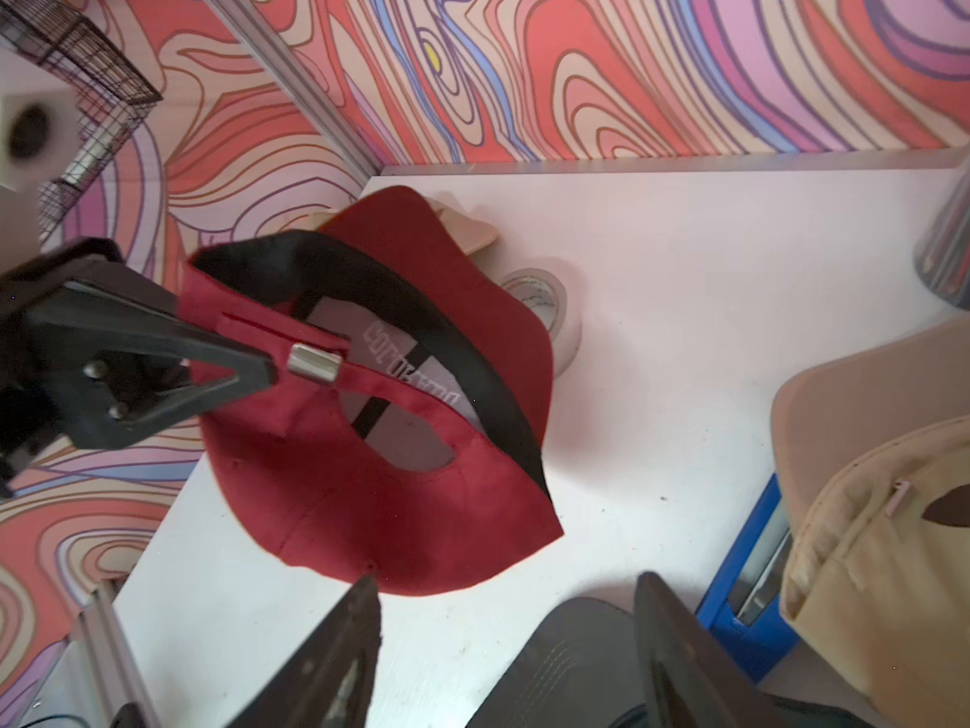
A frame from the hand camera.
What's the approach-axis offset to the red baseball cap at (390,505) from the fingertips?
Approximately 102 millimeters.
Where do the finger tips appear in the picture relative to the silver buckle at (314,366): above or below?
Below.
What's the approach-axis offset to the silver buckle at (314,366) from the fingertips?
Approximately 111 millimeters.
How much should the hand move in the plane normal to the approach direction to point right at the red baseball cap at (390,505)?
67 millimeters to the left / 74 millimeters down.
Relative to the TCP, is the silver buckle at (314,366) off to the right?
No.
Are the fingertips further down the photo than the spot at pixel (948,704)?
No.
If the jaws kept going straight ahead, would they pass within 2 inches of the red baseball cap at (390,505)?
No.
